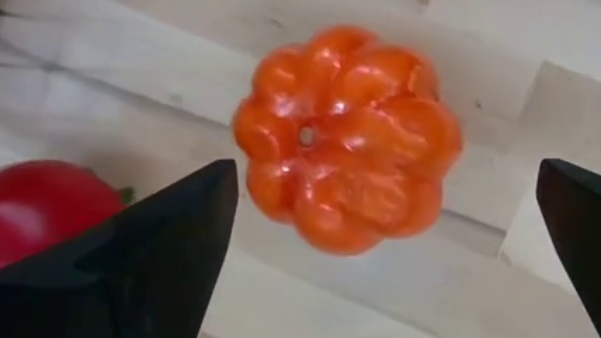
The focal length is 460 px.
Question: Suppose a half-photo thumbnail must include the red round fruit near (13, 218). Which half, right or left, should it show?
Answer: left

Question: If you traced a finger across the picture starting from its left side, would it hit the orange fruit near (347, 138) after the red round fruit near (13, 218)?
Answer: yes

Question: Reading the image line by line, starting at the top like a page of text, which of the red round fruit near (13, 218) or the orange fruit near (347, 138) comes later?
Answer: the red round fruit

